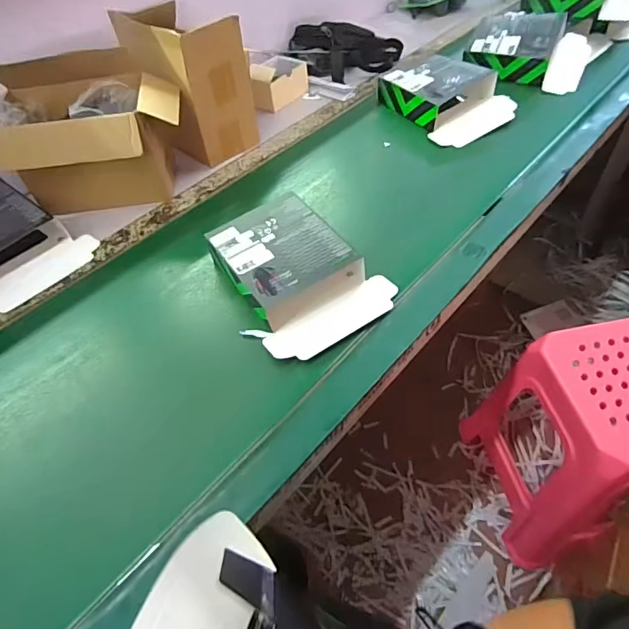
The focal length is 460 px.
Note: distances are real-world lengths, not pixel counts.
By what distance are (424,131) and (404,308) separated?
1.608 feet

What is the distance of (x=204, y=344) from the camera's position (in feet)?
2.242

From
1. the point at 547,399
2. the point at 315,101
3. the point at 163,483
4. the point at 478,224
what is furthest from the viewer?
the point at 315,101

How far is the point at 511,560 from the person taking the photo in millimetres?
1092

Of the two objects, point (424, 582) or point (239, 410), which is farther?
point (424, 582)

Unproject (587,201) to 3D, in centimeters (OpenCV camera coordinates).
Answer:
(97.9, -40.7, 165.0)

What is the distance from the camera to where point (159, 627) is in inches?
13.06

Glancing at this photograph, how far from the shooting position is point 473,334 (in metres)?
1.510

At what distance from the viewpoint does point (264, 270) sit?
625 millimetres

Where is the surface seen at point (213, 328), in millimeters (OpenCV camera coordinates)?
(-152, 21, 689)

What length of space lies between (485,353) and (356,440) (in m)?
0.522

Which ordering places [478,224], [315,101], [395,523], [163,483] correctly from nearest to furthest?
1. [163,483]
2. [478,224]
3. [315,101]
4. [395,523]

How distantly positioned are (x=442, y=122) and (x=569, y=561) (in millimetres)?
994

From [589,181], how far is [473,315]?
65.3 cm

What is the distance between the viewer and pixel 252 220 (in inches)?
27.36

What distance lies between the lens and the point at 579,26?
1.155 meters

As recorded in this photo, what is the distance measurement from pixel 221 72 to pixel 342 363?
56.4 cm

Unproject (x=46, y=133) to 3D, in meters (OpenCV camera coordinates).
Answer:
(-0.427, -0.287, 0.732)

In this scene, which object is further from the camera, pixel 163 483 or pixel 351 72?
pixel 351 72

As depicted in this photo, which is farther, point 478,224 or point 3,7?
point 3,7

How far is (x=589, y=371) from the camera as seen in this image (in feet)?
2.908

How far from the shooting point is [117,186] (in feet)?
2.620

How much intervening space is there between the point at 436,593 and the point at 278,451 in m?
0.818
